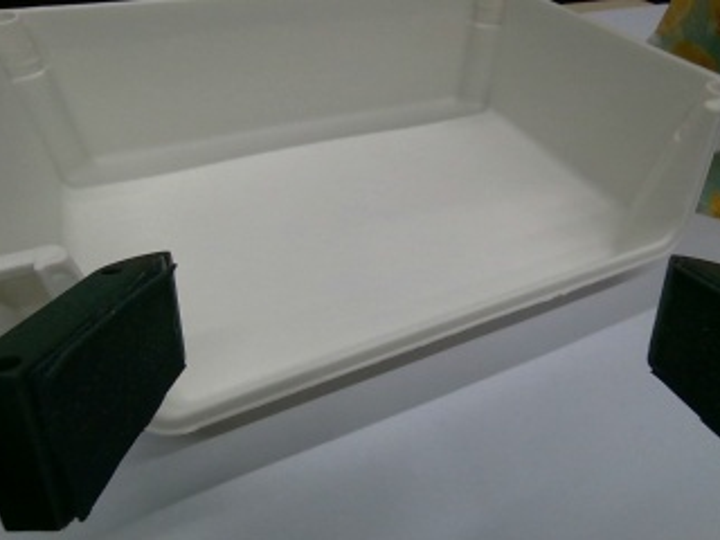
| depth at the surface at x=475, y=192 | 0.275 m. |
| estimated depth of the surface at x=604, y=160 | 0.267 m. |
| more distant: the surface at x=221, y=167 or the surface at x=700, y=163 | The surface at x=221, y=167. |
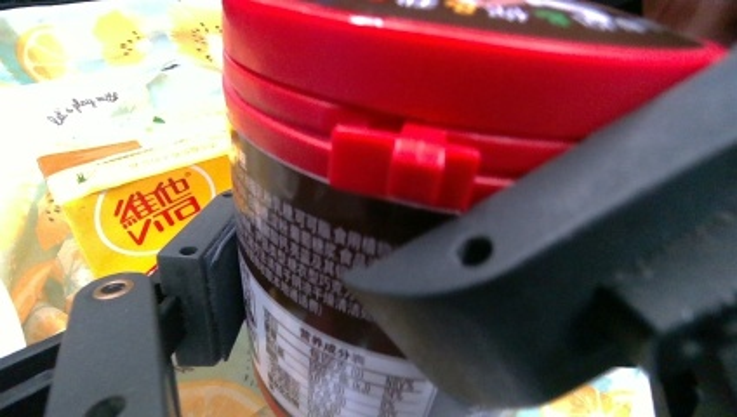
| depth at the surface at x=602, y=398 | 0.168 m. |
| estimated depth of the surface at x=122, y=61 | 0.173 m. |
| more distant: the surface at x=63, y=228 or the surface at x=122, y=370 | The surface at x=63, y=228. |
